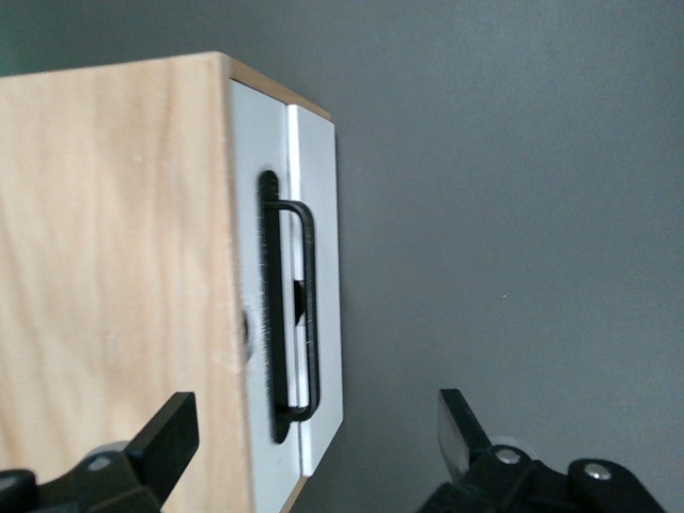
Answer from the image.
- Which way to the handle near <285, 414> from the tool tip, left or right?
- Easy: left.
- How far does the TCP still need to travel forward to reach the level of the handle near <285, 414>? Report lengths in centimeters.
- About 14.7 cm along the axis.
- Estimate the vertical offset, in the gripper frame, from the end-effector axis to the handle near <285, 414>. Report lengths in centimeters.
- It's 6.8 cm down.
